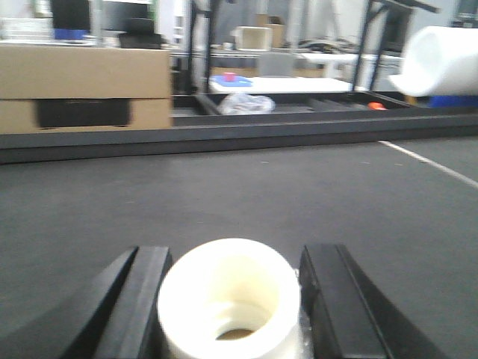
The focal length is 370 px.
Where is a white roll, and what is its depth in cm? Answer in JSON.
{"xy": [229, 284], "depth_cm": 11.2}
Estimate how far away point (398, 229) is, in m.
0.730
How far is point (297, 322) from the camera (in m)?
0.083
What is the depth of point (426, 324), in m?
0.502
